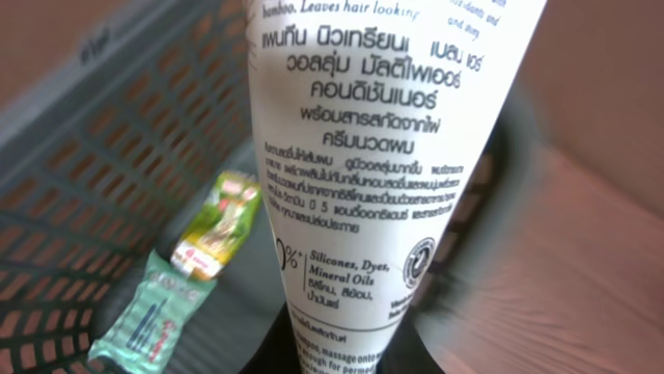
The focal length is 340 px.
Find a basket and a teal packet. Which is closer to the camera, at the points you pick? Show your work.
Basket: pixel (126, 133), depth ≈ 28.2 cm
Teal packet: pixel (139, 342), depth ≈ 36.8 cm
Compare the depths: 28.2 < 36.8
Closer to the camera: basket
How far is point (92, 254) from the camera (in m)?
0.330
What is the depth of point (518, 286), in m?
0.491
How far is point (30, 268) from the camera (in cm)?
27.5
